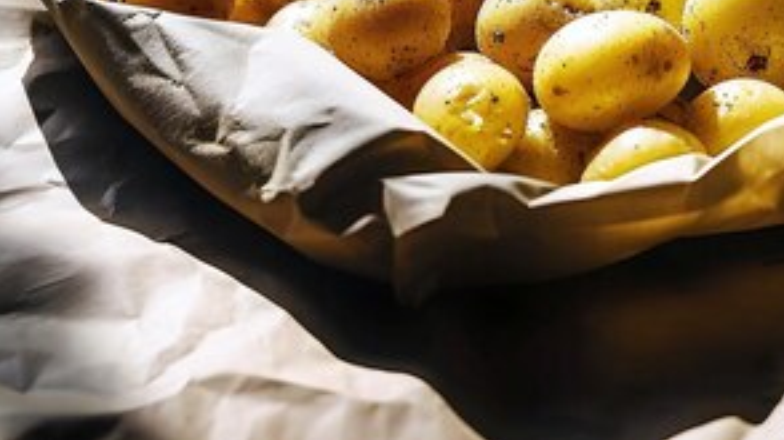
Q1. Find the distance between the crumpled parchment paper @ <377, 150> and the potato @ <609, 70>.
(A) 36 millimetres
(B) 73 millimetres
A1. (B) 73 millimetres

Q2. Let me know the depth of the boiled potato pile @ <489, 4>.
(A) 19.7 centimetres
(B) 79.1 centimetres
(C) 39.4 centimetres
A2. (B) 79.1 centimetres

